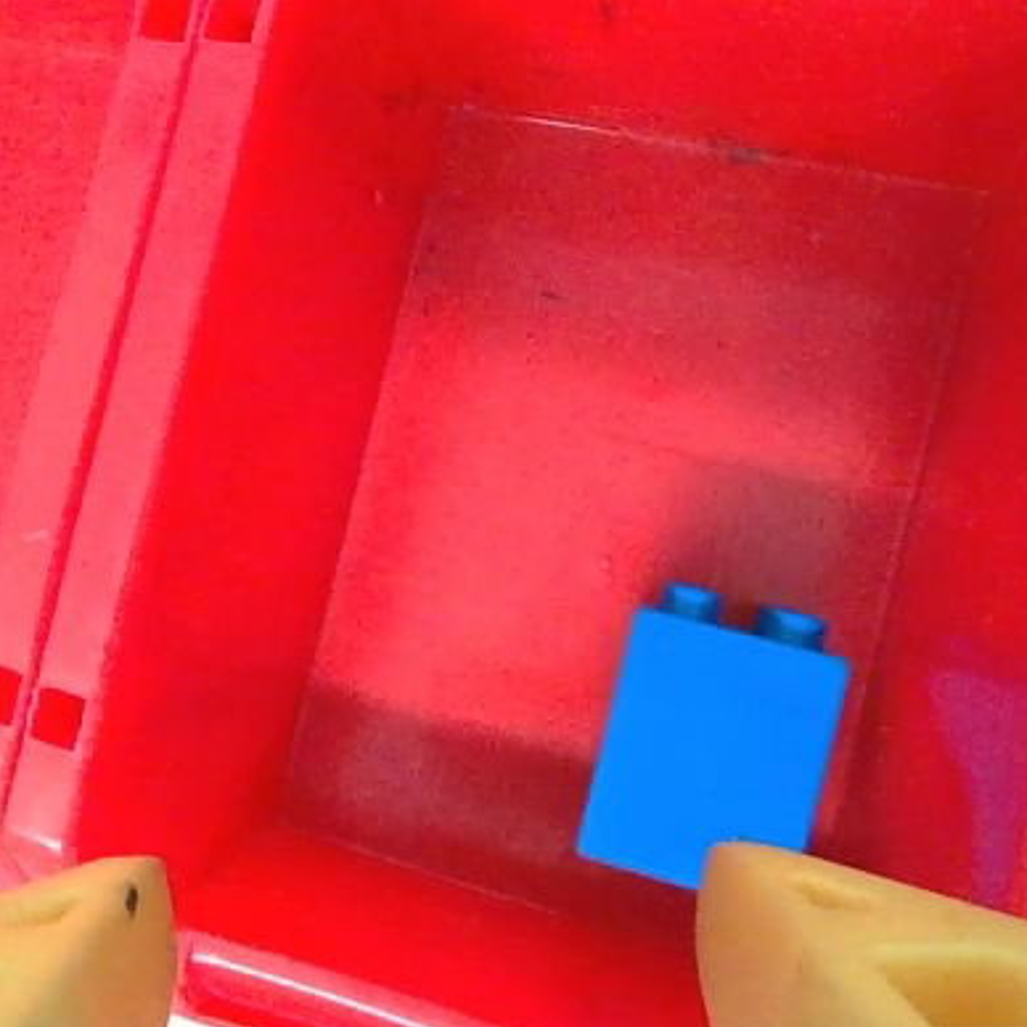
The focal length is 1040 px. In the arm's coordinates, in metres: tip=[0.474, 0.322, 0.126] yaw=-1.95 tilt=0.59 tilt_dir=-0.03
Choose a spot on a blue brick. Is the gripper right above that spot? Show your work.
Blue brick: pixel (718, 747)
Going straight down, the gripper lands at: (552, 761)
Error right in the image ≈ 0.027 m
Error up in the image ≈ 0.007 m
Image right, in the arm's axes = (cos(yaw), sin(yaw)) = (cos(-1.95), sin(-1.95)) = (-0.370, -0.929)
Image up, in the arm's axes = (-sin(yaw), cos(yaw)) = (0.929, -0.370)
Move = error right × image right + error up × image up = 0.027 × (-0.370, -0.929) + 0.007 × (0.929, -0.370) = (-0.003, -0.028) m
New position = tip + move = (0.474, 0.322) + (-0.003, -0.028) = (0.471, 0.294) m
Length of the move = √((-0.003)² + (-0.028)²) = 0.028 m
Lined up (within 0.02 m)? 0.028 ≥ 0.02, so no
